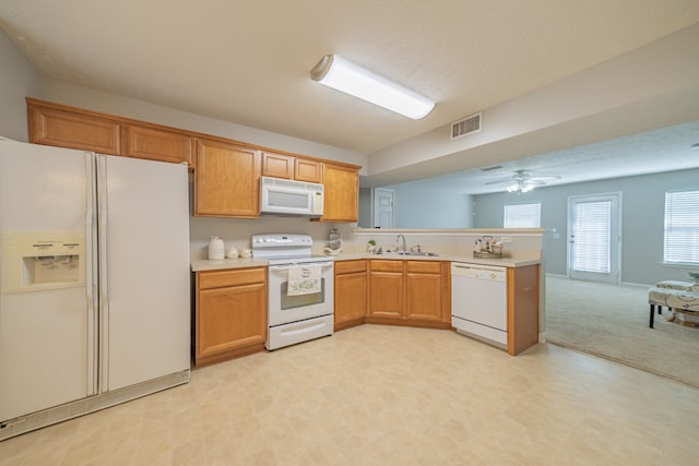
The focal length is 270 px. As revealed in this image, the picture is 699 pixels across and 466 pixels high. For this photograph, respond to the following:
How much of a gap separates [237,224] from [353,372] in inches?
81.9

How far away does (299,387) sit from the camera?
210 centimetres

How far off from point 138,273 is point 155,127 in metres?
1.32

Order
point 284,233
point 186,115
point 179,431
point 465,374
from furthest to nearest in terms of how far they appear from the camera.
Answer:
point 284,233
point 186,115
point 465,374
point 179,431

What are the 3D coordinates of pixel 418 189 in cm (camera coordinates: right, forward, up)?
(195, 756, 123)

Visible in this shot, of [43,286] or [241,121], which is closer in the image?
[43,286]

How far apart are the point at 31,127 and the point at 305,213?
2.29 meters

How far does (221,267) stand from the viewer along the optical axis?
8.04 feet

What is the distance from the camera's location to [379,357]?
260 cm

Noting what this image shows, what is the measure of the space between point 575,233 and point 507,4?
7468 millimetres

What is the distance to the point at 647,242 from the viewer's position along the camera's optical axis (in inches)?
230

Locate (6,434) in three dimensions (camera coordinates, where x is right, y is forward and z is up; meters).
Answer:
(-2.02, 1.58, -1.19)

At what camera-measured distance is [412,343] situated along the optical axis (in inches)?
116

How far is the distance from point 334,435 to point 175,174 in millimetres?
2172

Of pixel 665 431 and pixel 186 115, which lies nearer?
pixel 665 431

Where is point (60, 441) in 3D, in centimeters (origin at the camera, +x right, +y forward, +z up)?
(-169, 157, -122)

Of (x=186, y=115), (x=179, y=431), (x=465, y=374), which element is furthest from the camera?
(x=186, y=115)

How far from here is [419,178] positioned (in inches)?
181

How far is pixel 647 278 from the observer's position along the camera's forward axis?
5.85 m

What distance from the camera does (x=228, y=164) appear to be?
9.17 feet

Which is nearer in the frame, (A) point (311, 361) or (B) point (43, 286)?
(B) point (43, 286)

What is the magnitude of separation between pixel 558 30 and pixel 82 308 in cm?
357

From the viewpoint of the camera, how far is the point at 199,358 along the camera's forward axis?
7.82ft
